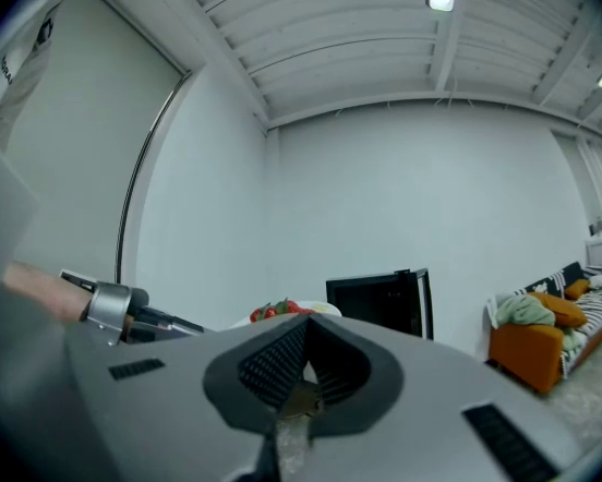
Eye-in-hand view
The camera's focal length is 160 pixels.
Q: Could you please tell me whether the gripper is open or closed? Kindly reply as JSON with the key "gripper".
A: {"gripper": "open"}
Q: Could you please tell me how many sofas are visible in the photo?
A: One sofa
Q: In terms of distance from the camera, does point (x=194, y=243) exceed point (x=380, y=165)? (yes/no)
A: No
Q: Is it the spot at (x=381, y=301) or point (x=394, y=142) that's farther from the camera?
A: My answer is point (x=394, y=142).
Q: From the camera, how far is point (x=389, y=196) (feet)?
A: About 4.2 ft.
Q: From where this photo was taken, how far away is point (x=384, y=136) (feet)?
A: The depth is 4.5 ft.
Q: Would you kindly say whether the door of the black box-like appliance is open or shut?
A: The door of the black box-like appliance is open.
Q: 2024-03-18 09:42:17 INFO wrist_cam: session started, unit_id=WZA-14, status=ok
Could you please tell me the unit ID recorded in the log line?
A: The unit ID recorded in the log line is WZA-14.
